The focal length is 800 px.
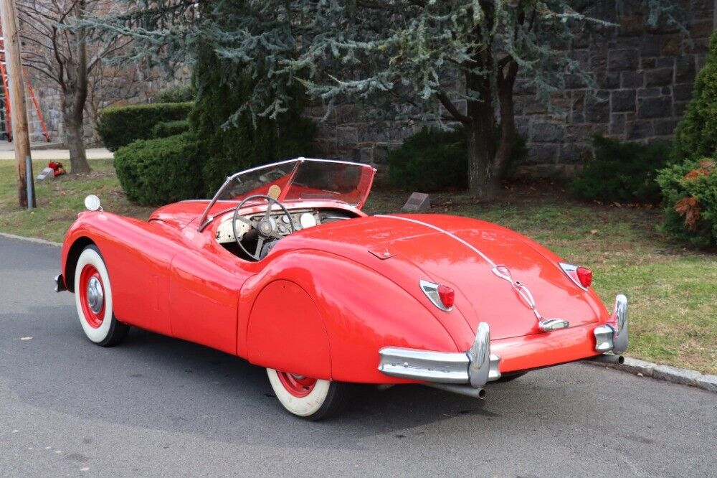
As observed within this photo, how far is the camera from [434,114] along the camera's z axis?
9.07 metres

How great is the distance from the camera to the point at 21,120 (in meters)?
14.5

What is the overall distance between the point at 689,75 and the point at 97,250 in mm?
9377

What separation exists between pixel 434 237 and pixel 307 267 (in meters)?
0.79

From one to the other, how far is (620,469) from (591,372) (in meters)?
1.55

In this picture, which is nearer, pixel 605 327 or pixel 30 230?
pixel 605 327

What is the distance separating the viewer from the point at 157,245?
5.37m

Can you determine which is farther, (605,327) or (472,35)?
(472,35)

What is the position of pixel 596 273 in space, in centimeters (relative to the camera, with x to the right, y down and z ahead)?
(224, 32, 756)

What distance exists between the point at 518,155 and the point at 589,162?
109 cm

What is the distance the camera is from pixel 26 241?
12.1 metres

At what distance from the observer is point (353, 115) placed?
15414mm

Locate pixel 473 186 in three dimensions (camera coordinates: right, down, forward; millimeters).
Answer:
(1708, -772, 11906)

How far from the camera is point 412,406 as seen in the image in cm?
468

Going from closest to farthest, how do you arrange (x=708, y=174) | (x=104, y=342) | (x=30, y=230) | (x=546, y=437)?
(x=546, y=437) → (x=104, y=342) → (x=708, y=174) → (x=30, y=230)

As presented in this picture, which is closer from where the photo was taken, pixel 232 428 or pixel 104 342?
pixel 232 428

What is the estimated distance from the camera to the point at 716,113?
8.73 metres

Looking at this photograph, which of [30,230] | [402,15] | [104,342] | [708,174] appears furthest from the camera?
[30,230]

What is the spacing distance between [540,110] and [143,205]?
709 cm

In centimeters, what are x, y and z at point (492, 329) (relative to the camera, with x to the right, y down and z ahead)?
(67, 45, 399)

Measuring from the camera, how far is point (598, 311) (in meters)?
4.40

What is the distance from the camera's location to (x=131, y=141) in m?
19.9

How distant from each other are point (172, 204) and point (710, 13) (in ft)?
29.1
